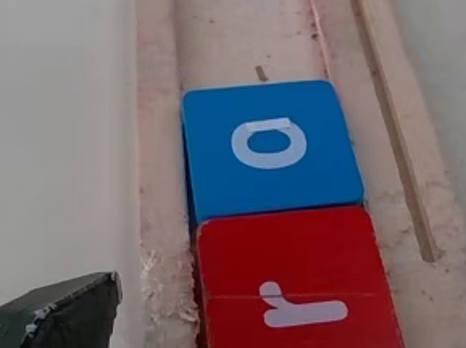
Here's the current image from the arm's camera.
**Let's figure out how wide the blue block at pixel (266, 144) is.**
I'd estimate 29 millimeters.

